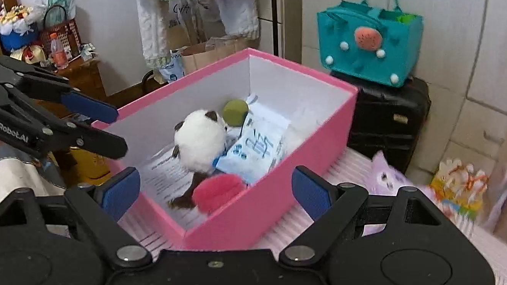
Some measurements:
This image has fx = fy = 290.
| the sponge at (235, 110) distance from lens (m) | 0.46 |
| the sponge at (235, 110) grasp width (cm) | 4 |
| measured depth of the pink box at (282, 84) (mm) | 447 |
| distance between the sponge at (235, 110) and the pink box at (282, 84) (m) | 0.09 |
